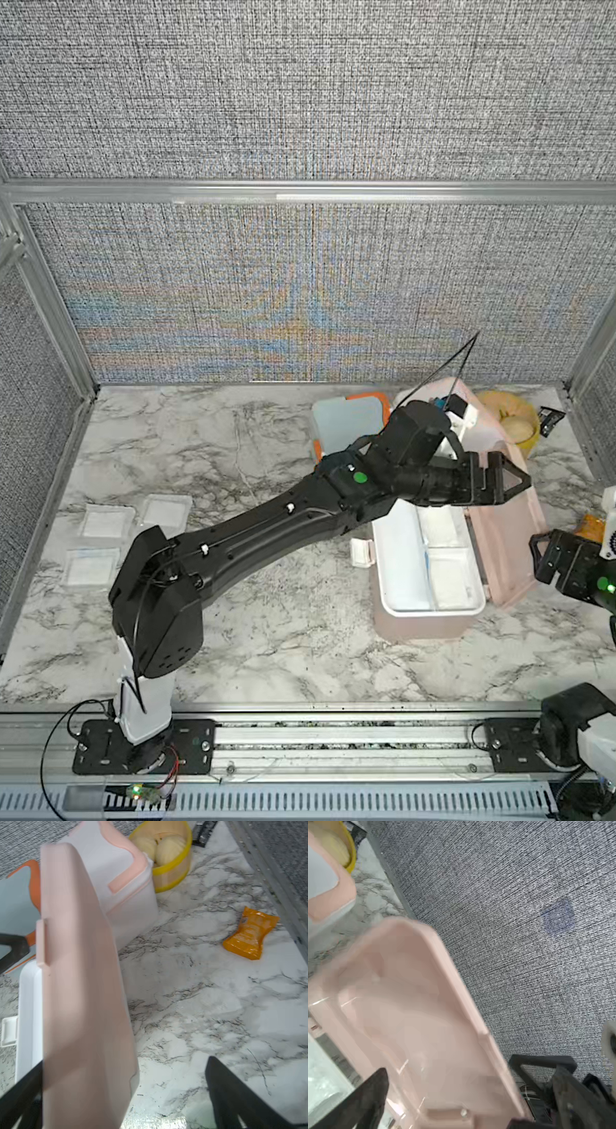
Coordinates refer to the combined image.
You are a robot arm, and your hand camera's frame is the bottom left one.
Given the orange wrapper near (249,932) and the white kit near (125,887), the closer one to the gripper is the white kit.
